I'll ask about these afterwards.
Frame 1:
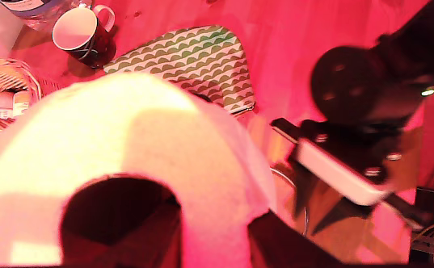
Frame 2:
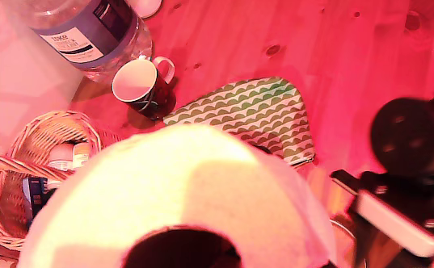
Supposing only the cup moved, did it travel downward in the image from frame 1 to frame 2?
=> yes
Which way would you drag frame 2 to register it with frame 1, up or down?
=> up
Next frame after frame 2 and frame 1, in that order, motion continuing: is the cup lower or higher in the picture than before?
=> higher
